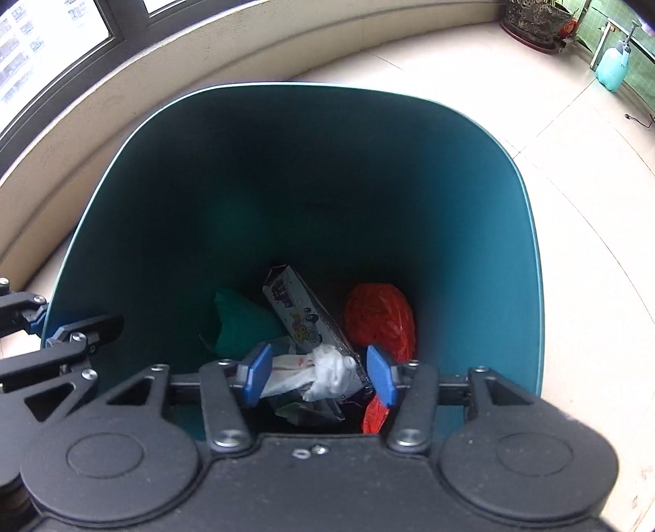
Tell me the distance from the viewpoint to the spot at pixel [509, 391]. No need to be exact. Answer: About 76 mm.
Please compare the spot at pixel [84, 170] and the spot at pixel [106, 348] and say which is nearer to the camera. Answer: The spot at pixel [106, 348].
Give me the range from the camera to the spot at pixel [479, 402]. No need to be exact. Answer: About 70 mm.
